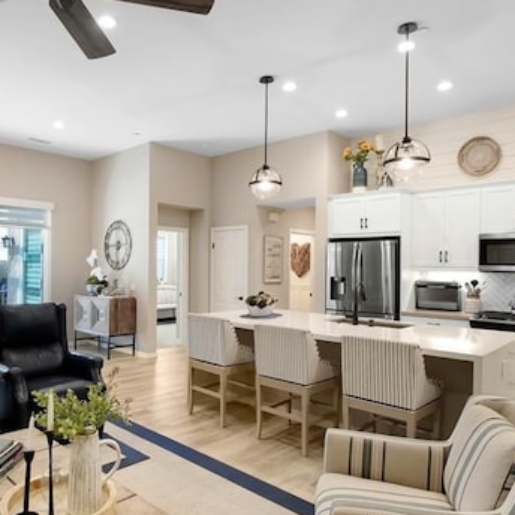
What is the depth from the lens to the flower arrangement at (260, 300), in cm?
432.0
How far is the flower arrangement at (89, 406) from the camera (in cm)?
164.4
